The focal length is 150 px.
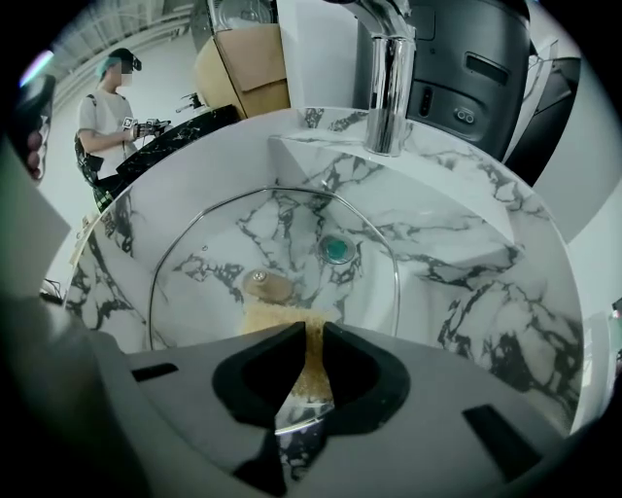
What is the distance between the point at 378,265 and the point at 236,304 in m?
0.21

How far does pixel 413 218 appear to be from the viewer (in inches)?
5.71

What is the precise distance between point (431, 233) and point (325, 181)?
161mm

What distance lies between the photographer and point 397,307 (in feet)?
0.56

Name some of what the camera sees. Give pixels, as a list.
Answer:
- glass lid (210, 242)

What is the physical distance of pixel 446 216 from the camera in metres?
0.11

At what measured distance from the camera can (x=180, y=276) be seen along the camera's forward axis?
0.21 meters

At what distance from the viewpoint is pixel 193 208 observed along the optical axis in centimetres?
20.4

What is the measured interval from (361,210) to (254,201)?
0.22 meters

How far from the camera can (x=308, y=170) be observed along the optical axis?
0.715ft

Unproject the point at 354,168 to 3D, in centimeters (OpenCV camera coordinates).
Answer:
(5.0, -9.9, 16.0)

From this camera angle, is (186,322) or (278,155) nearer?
(186,322)

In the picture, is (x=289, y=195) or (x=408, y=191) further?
(x=289, y=195)

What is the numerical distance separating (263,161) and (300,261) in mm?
206

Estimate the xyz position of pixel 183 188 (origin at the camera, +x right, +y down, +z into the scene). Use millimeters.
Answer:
(-200, -97, 174)

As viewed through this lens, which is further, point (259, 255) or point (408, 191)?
point (259, 255)

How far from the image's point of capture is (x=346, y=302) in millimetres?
182

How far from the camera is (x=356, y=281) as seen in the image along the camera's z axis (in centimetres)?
19.8
